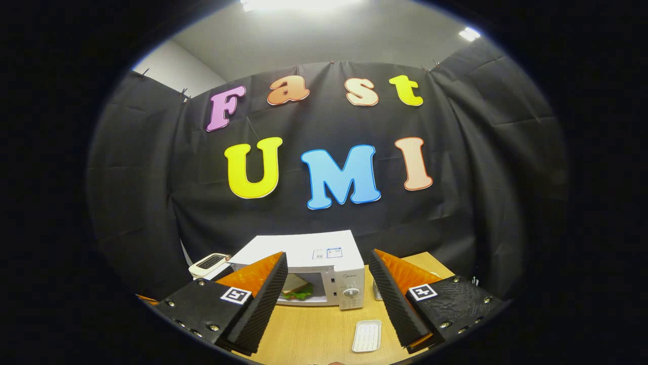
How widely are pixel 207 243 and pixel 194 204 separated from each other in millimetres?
253

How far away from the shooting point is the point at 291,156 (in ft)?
2.41

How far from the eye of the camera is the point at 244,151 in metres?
0.70

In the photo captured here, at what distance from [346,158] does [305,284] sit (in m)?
0.63

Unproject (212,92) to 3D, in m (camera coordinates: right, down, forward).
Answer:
(-0.748, -0.700, 0.689)

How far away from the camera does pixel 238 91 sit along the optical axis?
699 mm

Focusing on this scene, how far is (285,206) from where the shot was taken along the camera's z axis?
0.73 meters

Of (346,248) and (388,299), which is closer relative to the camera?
(388,299)

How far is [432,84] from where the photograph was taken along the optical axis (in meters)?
0.69

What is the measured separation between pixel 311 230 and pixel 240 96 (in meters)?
0.94

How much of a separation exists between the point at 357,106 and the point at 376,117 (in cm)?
11.9

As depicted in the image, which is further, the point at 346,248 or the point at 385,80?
the point at 385,80

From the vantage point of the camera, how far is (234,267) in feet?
1.26

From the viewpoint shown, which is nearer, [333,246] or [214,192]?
[333,246]

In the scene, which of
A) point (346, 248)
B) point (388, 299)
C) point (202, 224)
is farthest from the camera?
point (202, 224)

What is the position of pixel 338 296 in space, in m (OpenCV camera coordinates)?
(0.038, 0.365, 0.368)

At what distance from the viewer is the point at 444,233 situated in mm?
695

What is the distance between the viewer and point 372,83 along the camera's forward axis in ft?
2.43

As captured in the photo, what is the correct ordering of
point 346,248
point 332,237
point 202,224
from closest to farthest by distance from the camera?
1. point 346,248
2. point 332,237
3. point 202,224

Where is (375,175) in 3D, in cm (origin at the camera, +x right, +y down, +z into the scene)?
(24.0, -5.9, 75.1)

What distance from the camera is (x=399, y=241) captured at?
28.29 inches

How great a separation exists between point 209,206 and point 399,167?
100.7cm

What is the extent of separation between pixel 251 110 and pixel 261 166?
1.195 feet
